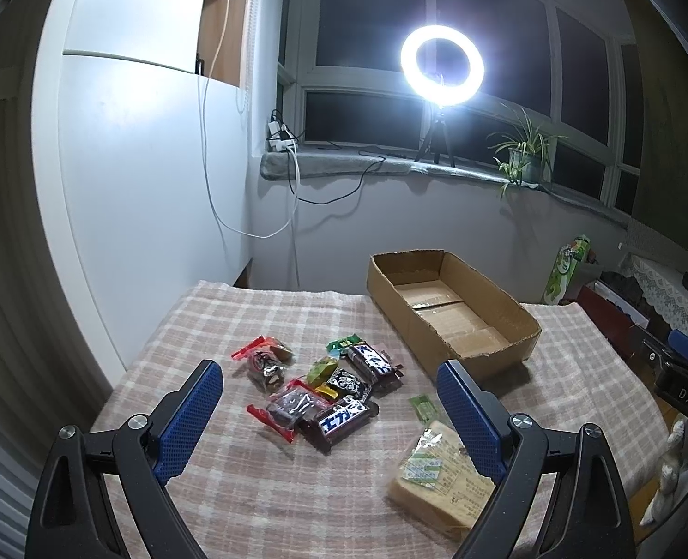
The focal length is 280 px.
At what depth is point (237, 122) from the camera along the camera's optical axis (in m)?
0.612

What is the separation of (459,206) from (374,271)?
521 mm

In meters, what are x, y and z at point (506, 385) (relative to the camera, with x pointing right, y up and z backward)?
(0.217, -0.138, -0.312)

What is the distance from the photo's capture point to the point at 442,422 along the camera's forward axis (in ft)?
0.874

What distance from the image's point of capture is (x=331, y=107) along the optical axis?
1341 millimetres

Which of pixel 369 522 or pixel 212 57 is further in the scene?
pixel 212 57

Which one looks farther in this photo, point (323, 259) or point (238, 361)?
point (323, 259)

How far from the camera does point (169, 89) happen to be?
30.6 cm

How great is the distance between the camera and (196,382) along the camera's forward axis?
0.085 metres

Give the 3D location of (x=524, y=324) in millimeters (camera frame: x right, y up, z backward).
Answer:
(266, -65, -353)

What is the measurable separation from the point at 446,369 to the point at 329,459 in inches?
7.38

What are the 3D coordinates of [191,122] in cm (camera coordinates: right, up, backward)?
(-27.1, 28.8, -40.2)

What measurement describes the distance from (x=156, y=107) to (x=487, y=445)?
1.606 feet

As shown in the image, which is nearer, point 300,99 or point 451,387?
point 451,387

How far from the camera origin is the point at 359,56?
1.167m

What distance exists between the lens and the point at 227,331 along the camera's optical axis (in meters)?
0.374

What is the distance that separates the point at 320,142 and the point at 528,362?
1459 mm

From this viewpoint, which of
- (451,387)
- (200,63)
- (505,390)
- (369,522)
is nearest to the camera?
(451,387)

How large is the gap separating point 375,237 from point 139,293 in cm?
67.2

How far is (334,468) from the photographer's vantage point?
0.708 ft

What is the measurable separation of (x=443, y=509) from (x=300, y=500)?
11.8 centimetres

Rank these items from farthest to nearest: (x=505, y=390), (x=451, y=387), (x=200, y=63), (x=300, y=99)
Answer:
(x=300, y=99)
(x=200, y=63)
(x=505, y=390)
(x=451, y=387)

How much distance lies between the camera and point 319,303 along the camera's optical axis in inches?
17.68
